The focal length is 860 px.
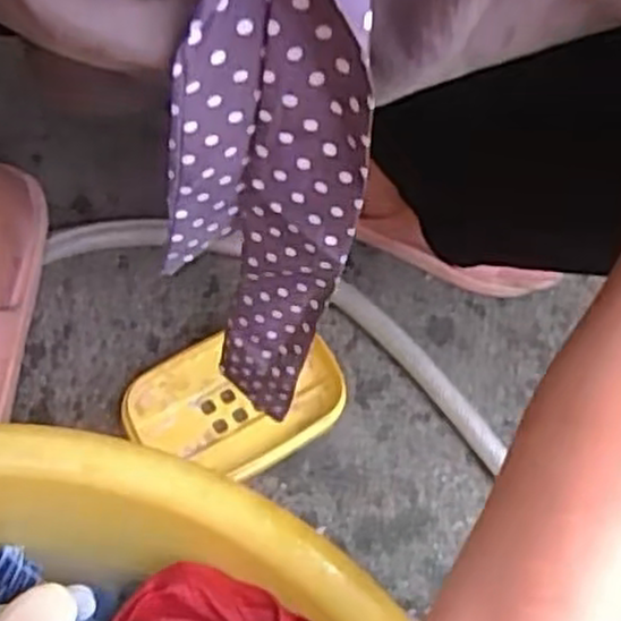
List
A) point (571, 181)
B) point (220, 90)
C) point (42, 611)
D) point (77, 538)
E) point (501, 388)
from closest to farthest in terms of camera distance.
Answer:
1. point (220, 90)
2. point (42, 611)
3. point (77, 538)
4. point (571, 181)
5. point (501, 388)

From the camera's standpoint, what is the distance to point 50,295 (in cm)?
58.1

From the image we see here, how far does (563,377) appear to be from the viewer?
0.921ft

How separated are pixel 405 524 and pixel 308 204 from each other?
1.092 ft

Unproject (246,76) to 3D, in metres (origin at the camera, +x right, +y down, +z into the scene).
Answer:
(-0.019, -0.066, 0.253)

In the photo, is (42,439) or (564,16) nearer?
(564,16)

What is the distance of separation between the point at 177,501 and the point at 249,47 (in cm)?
22.4

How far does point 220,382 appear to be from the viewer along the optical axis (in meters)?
0.57

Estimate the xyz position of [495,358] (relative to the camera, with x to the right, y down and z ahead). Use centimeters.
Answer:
(13.5, 3.7, 64.1)

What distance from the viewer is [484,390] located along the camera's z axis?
2.050 ft

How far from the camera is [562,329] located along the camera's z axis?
662 millimetres

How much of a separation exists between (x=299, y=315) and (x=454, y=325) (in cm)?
29.6

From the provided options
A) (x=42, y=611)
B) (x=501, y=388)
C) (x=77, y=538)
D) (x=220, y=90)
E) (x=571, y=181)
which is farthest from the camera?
(x=501, y=388)

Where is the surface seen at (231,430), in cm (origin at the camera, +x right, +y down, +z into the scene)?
(-5.2, 8.0, 56.1)

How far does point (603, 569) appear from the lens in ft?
0.78

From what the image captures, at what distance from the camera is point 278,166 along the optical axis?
11.25 inches

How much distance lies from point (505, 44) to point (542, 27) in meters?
0.01

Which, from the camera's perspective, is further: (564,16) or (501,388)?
(501,388)

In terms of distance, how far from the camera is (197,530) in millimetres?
397

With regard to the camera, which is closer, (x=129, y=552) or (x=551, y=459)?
(x=551, y=459)

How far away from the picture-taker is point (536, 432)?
10.88 inches

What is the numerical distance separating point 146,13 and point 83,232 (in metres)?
0.39

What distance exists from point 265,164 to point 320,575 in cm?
19.5
